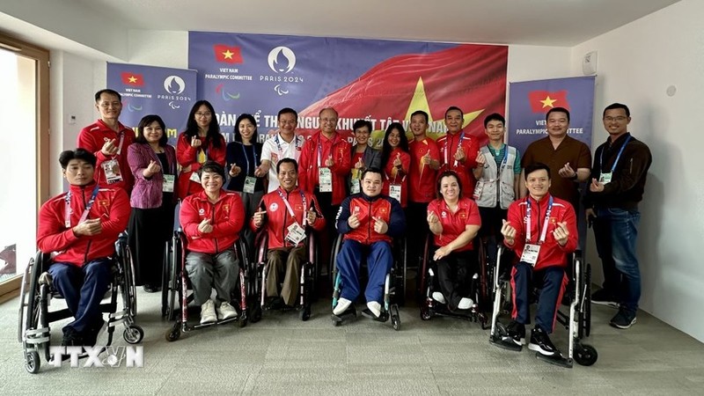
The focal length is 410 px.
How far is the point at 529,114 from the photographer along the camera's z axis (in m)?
4.36

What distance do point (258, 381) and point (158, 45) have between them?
12.2 ft

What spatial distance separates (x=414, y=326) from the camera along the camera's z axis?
2.94 meters

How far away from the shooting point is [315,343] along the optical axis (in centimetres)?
262

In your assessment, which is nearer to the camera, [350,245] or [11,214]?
[350,245]

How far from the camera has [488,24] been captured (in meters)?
3.91

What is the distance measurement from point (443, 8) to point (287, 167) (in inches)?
76.5

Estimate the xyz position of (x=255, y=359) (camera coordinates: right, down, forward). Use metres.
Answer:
(-0.57, 0.95, 2.39)

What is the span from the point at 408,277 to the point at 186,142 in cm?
255

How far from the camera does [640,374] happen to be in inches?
91.2

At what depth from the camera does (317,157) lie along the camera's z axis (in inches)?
144

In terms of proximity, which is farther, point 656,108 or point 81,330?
point 656,108

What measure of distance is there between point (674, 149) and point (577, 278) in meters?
1.60

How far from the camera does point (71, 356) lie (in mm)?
2264

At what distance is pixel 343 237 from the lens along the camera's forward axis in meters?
3.11

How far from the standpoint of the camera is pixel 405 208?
12.2ft

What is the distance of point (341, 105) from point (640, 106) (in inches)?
110

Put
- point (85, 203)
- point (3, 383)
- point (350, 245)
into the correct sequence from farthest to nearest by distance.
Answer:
point (350, 245) > point (85, 203) > point (3, 383)

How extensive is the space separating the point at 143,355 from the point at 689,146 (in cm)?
398

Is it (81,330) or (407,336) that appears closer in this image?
(81,330)

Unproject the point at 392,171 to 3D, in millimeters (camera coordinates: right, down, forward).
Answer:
(361, -237, 3596)

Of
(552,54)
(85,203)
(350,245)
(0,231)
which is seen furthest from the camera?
(552,54)

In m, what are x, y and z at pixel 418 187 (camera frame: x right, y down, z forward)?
(0.60, -0.10, 3.68)
